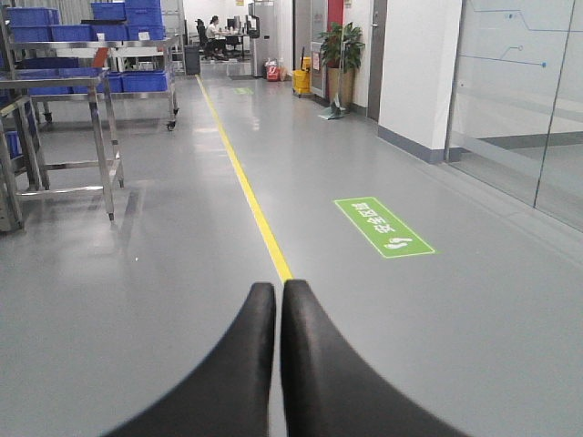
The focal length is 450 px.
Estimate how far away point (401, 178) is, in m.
3.120
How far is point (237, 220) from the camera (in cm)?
248.0
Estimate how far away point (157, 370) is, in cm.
140.9
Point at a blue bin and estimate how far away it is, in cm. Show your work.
Location: (64, 32)
Edge pixels: (52, 33), (92, 33)
Size in the image = 92 - 52 = 40 px
True size ≈ 36.4 cm
Depth = focal length · true size / size in the image = 450 · 36.4 / 40 = 409.5 cm
